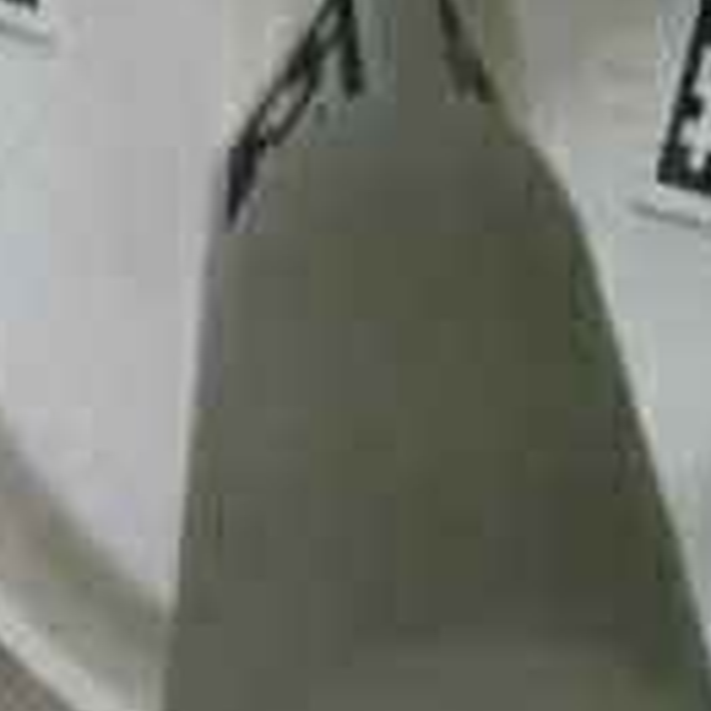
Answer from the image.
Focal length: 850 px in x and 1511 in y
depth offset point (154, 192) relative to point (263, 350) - 3.2 inches
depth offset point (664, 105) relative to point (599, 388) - 3.0 inches
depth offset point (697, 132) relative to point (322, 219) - 2.9 inches
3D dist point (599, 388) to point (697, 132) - 3.6 inches
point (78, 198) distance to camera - 6.0 inches
